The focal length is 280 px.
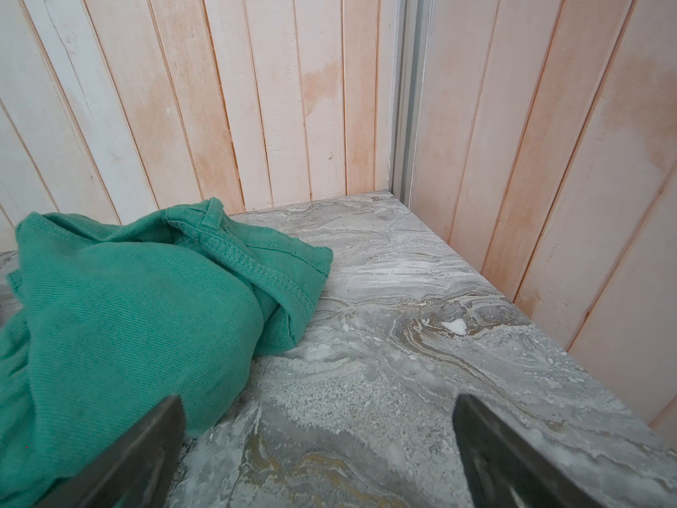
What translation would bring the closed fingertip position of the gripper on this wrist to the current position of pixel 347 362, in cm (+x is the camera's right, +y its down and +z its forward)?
(1.2, 3.6, 14.7)

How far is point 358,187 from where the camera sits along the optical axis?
50.7 cm

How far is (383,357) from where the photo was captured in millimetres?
245

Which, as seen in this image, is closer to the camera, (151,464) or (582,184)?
(151,464)

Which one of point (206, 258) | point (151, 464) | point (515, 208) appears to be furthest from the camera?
point (515, 208)

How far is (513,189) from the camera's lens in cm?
30.7

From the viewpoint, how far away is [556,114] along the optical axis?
25.5 cm

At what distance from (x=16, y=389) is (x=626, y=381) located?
387mm

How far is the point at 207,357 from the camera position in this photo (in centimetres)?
17.0

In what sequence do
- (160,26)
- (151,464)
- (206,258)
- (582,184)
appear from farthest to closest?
(160,26), (582,184), (206,258), (151,464)

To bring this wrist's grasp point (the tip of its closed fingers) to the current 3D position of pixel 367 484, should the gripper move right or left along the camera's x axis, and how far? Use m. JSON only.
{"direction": "right", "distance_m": 0.023}

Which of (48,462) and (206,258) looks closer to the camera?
(48,462)

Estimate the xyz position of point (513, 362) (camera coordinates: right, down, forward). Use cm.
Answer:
(13.9, 8.1, 23.8)

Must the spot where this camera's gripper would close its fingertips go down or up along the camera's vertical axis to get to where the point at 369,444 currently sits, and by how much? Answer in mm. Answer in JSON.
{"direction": "down", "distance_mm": 69}

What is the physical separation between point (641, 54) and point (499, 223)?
16.2 cm

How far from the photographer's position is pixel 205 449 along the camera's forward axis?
191 millimetres

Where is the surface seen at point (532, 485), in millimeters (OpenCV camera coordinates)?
(46, 51, 72)

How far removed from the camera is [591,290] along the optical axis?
251 mm

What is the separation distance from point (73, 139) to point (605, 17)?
0.601 meters

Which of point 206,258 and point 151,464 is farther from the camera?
point 206,258

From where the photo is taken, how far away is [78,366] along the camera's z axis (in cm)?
13.3

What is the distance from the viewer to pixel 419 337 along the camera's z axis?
26.0cm

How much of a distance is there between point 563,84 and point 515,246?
0.469 feet

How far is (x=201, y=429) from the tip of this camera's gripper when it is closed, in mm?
119

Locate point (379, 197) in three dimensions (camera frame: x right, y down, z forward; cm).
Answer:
(7.0, -9.5, 51.1)

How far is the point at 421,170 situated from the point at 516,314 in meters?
0.256

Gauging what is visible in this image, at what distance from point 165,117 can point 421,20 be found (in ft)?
1.248
